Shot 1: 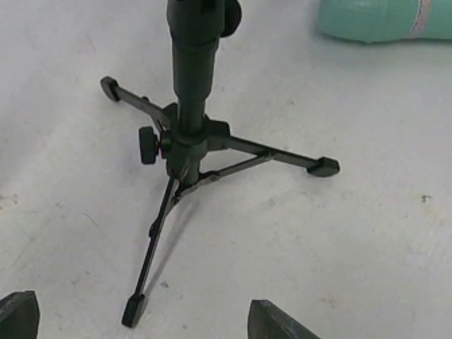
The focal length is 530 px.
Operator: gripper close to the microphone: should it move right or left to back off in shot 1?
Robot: Left.
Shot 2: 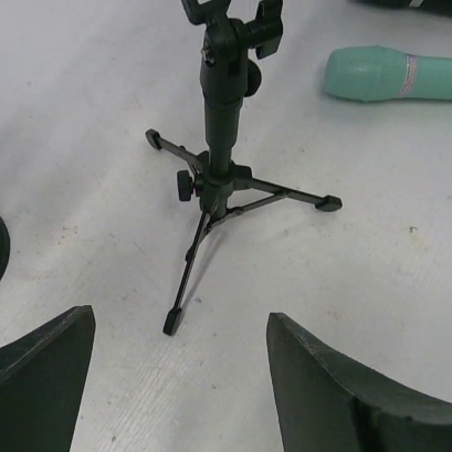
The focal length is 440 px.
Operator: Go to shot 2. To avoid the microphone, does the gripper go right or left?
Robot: Left.
